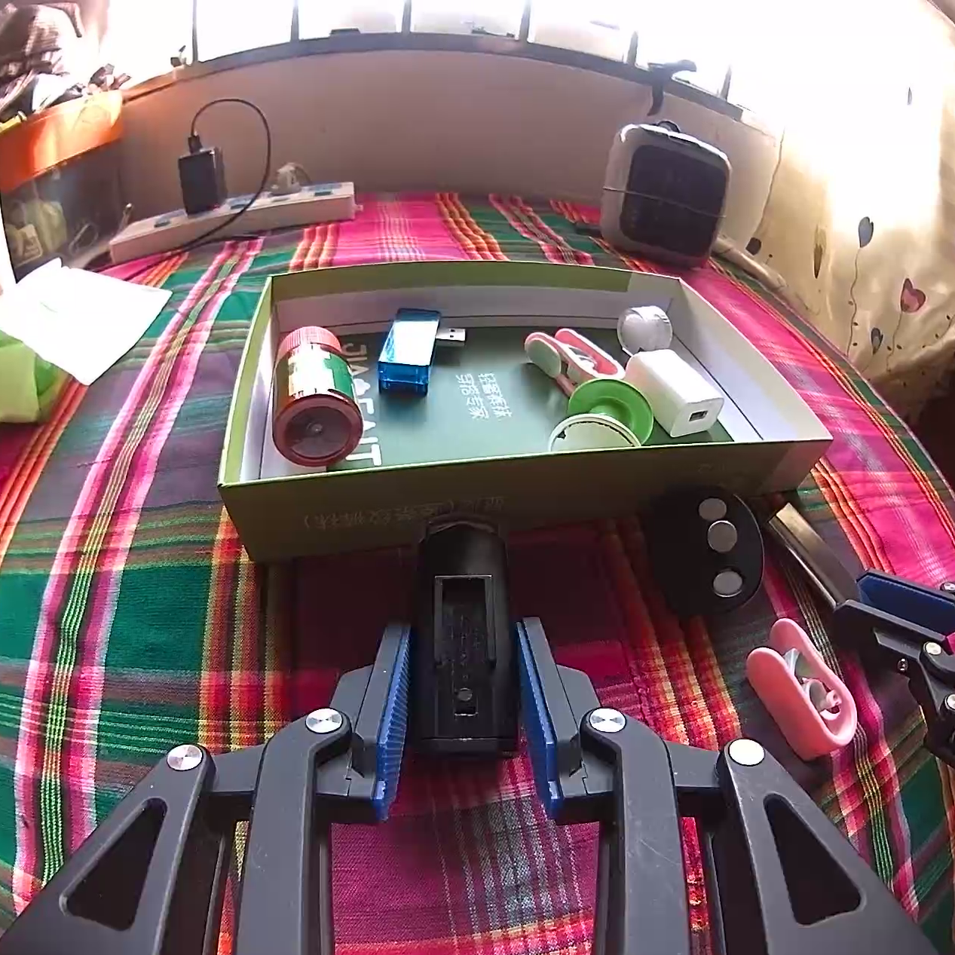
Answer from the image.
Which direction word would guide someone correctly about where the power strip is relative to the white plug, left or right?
left
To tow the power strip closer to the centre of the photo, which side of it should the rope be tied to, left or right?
right
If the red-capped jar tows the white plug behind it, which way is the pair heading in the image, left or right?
left
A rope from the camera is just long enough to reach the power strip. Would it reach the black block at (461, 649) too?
yes
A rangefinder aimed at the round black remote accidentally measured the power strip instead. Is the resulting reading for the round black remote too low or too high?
too high
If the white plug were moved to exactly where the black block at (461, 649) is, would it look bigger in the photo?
yes
